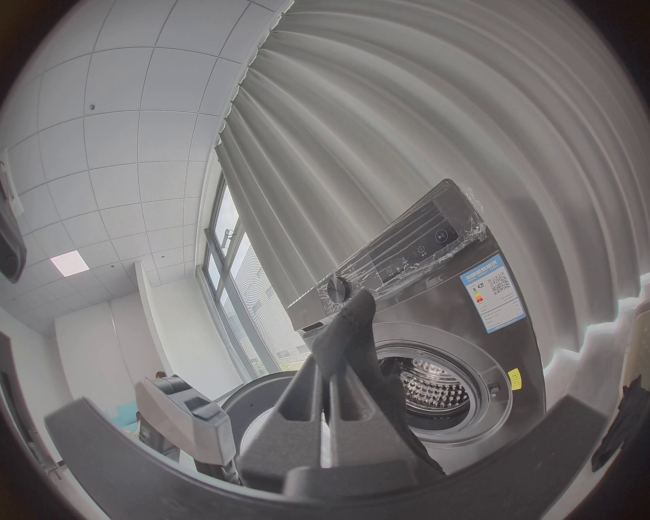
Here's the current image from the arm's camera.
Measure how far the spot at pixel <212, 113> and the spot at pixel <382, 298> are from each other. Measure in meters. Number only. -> 2.297
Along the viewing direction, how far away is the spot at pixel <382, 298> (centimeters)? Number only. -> 31.8
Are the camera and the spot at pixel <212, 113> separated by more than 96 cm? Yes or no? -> yes
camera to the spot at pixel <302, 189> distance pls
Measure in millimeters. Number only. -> 970
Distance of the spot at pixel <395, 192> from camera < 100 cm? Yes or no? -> yes
